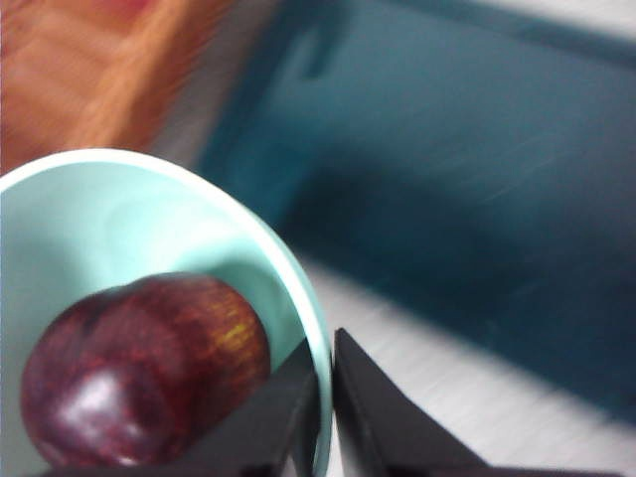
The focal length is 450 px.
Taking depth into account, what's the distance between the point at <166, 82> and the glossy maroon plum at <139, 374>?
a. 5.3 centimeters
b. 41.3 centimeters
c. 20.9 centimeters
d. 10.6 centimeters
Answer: c
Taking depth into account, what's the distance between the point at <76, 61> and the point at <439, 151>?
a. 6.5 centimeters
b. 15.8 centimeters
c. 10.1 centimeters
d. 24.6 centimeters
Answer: d
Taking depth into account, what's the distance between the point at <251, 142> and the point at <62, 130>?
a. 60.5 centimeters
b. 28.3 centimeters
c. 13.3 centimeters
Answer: c
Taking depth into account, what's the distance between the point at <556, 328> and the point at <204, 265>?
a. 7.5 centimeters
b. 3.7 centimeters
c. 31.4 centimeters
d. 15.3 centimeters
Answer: d
